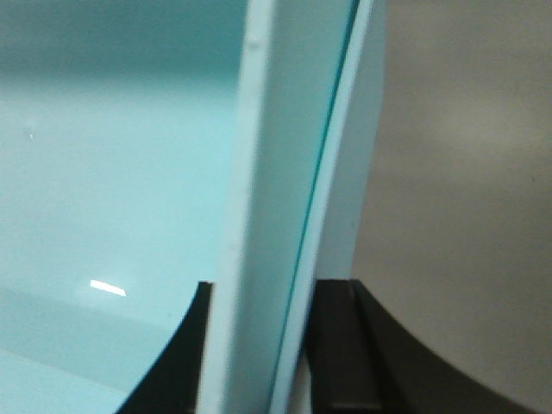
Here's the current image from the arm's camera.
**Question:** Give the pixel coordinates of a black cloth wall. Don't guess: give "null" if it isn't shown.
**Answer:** null

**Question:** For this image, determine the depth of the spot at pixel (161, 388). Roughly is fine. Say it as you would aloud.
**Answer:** Seventy-one millimetres

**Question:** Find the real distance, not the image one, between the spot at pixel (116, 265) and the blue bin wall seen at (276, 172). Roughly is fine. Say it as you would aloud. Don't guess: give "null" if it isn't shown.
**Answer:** One hundred fifty-four millimetres

